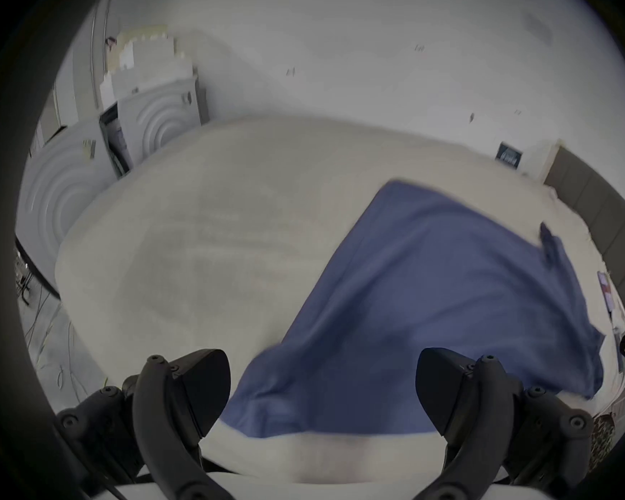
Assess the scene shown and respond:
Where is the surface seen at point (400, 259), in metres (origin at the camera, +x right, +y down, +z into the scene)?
(0.127, 0.013, 0.274)

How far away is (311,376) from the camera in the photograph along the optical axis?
7.31 inches

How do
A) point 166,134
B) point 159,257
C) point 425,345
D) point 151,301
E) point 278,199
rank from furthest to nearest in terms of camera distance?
1. point 166,134
2. point 278,199
3. point 159,257
4. point 151,301
5. point 425,345

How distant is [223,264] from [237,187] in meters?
0.204

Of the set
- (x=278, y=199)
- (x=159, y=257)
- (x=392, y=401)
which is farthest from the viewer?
(x=278, y=199)

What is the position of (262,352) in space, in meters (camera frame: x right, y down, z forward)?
(-0.054, 0.109, 0.195)

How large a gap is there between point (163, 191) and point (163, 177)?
0.100 meters

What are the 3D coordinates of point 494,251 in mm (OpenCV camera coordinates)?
(332, 1, 273)

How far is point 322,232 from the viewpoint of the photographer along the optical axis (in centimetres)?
31.2

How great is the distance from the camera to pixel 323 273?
0.848 feet

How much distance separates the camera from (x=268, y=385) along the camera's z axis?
0.566 feet

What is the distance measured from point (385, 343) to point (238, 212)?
31.0 centimetres

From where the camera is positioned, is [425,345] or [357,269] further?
[357,269]

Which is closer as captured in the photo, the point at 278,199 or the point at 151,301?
the point at 151,301

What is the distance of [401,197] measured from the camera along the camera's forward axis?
1.225ft

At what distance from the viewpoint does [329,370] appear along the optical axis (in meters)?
0.190

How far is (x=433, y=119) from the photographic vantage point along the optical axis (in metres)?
0.785

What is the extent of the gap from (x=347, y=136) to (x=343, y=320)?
2.183 feet

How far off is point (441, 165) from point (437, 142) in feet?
1.254

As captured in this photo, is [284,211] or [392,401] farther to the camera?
[284,211]

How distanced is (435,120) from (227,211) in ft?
3.534

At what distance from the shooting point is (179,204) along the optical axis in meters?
0.374

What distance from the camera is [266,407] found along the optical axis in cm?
16.0
